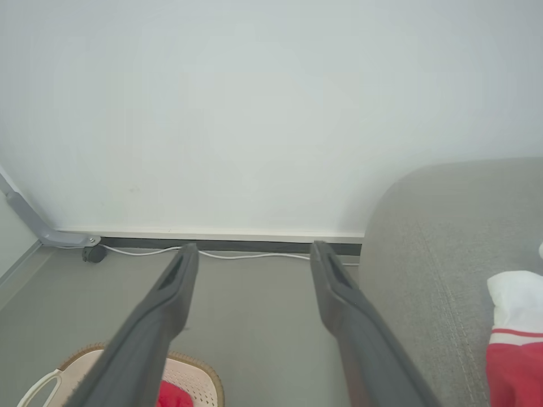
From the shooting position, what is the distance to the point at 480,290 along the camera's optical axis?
248 millimetres

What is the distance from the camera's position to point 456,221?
12.67 inches

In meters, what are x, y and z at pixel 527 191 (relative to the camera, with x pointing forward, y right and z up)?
(0.332, 0.293, 0.014)

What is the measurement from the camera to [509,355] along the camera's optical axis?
183mm

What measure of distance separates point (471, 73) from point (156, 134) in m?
0.596

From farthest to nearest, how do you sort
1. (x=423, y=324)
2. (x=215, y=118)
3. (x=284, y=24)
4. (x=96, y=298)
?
(x=96, y=298)
(x=215, y=118)
(x=284, y=24)
(x=423, y=324)

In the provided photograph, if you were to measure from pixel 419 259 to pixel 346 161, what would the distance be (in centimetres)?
32.7

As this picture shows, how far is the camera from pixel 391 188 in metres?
0.472

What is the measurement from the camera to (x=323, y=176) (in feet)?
2.077

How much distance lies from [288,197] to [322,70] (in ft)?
0.929

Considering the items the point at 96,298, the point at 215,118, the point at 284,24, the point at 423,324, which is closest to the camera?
the point at 423,324

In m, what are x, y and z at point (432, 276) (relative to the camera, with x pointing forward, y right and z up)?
(0.288, 0.163, -0.075)

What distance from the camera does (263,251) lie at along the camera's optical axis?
0.796 m

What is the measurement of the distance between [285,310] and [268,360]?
0.399 feet

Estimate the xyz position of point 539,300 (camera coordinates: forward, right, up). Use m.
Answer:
(0.210, 0.202, -0.073)

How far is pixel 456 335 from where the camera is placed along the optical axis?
23.2cm

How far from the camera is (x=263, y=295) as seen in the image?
67.7 centimetres

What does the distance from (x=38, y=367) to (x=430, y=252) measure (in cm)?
82.1

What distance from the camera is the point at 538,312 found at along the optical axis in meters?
0.204

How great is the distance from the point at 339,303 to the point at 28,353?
86.5cm

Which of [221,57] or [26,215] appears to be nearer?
[221,57]

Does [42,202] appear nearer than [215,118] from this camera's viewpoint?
No

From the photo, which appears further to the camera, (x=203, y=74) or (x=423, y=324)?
(x=203, y=74)
